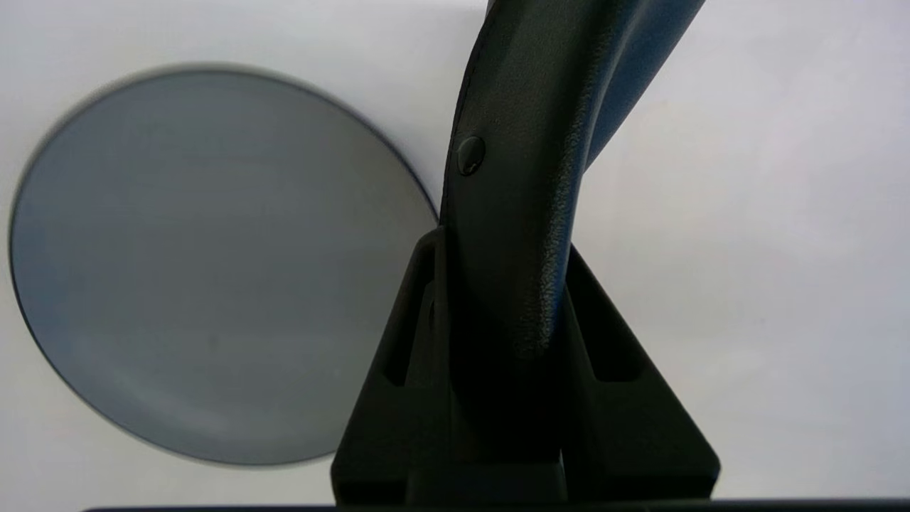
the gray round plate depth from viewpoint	251 millimeters
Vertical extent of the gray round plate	23 millimeters
